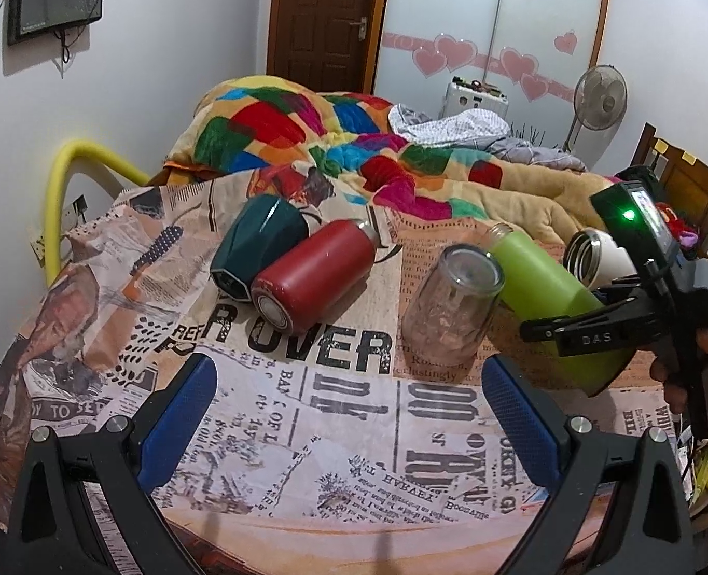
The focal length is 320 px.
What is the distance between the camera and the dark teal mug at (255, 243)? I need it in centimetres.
~26.3 centimetres
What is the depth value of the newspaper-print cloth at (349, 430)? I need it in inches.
~8.6 inches
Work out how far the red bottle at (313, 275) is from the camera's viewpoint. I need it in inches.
~10.0 inches
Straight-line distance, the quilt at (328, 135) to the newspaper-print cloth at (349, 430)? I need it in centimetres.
~79.5 centimetres
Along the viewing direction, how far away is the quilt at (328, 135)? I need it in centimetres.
~81.0 centimetres
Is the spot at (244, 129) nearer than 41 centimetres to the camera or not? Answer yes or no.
No
